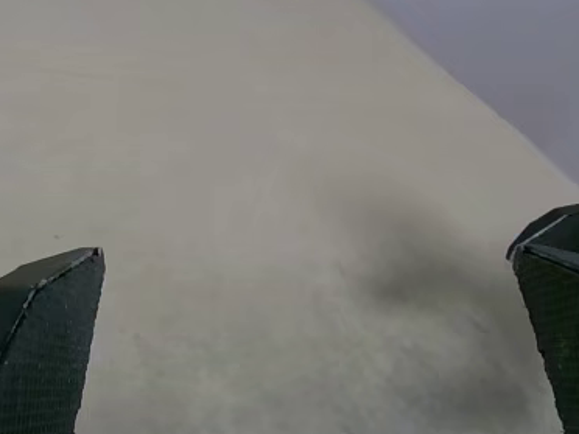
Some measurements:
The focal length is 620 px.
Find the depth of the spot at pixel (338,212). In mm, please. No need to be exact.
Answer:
It's 316 mm away.
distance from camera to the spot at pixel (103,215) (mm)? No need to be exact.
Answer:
233 mm from the camera.
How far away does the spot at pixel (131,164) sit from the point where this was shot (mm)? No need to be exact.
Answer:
Somewhere near 263 mm.
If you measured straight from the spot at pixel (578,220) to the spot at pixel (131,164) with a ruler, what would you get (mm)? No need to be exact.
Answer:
Just about 180 mm.
